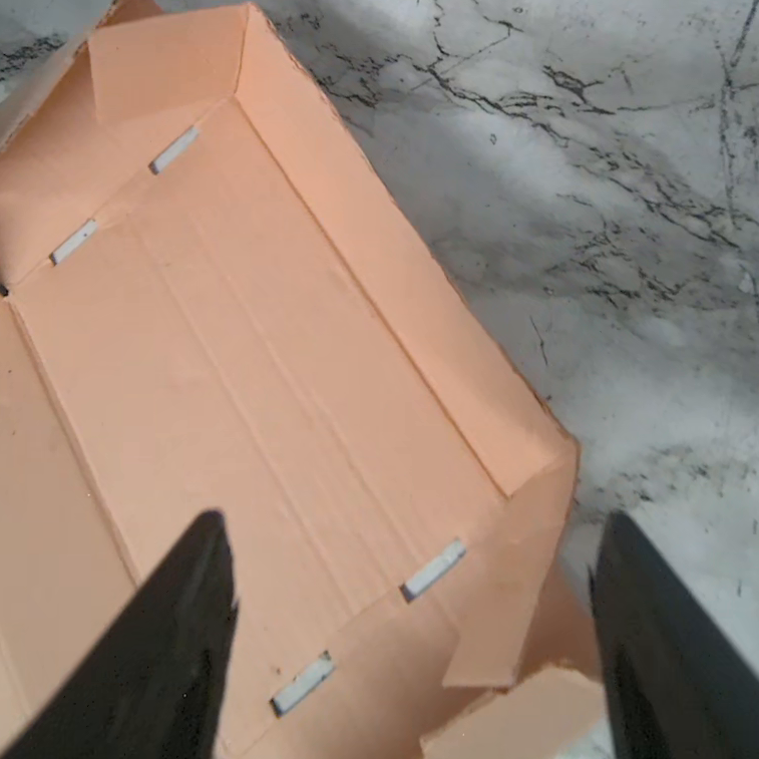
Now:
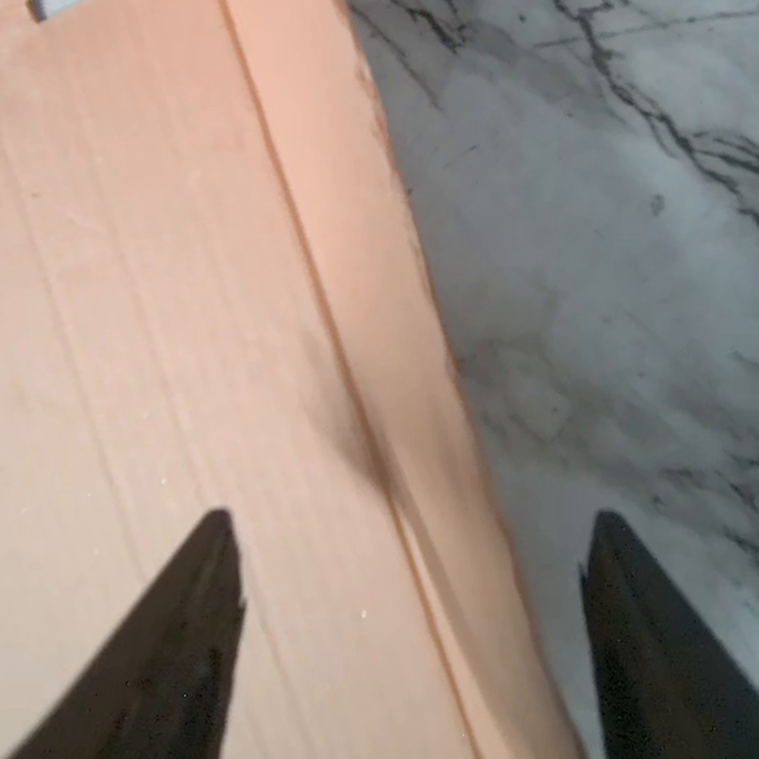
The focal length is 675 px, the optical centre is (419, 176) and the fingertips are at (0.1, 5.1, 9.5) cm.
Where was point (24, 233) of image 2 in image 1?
[163, 288]
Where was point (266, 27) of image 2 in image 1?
[277, 119]
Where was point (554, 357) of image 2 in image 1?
[468, 235]
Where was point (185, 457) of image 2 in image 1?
[280, 379]
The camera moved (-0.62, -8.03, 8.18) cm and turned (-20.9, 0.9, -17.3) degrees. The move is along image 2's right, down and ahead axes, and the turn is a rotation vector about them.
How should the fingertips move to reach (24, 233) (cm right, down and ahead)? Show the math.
Match in image 1: (163, 288)
Lens distortion: small
With the camera's turn undone = (163, 288) rotated by (20.9, -0.9, 17.3) degrees = (159, -44)
Shift in y = -44 − 233 = -277 px
Pixels from centre = -44 − 176 = -220 px
Depth = (focal length × move down − pixels from centre × move ahead) / shift = (675 × (-8.03) − (-220) × 8.18) / (-277) = (-5420.25 − (-1799.6)) / (-277) = -3620.65 / (-277) = 13.1 cm
Right of the camera = (x − centre x) × depth / focal length = (24 − 419) × 13.1 / 675 = -7.7 cm
Down from the camera = (y − centre y) × depth / focal length = (233 − 176) × 13.1 / 675 = 1.1 cm
From the fingertips = (right, down, depth) − fingertips = (-7.7, 1.1, 13.1) − (0.1, 5.1, 9.5) = (-7.8, -4.0, 3.6) cm
Between the fingers? no
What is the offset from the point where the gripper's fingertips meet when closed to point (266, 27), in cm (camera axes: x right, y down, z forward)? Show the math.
Match in image 1: (277, 119)
Lens distortion: small
With the camera's turn undone = (277, 119) rotated by (20.9, -0.9, 17.3) degrees = (315, -195)
Shift in y = -195 − 27 = -222 px
Pixels from centre = -195 − 176 = -371 px
Depth = (focal length × move down − pixels from centre × move ahead) / shift = (675 × (-8.03) − (-371) × 8.18) / (-222) = (-5420.25 − (-3034.78)) / (-222) = -2385.47 / (-222) = 10.7 cm
Right of the camera ≈ -2.5 cm
Down from the camera ≈ -2.2 cm
From the fingertips = (right, down, depth) − fingertips = (-2.5, -2.2, 10.7) − (0.1, 5.1, 9.5) = (-2.6, -7.3, 1.2) cm
Between the fingers? no
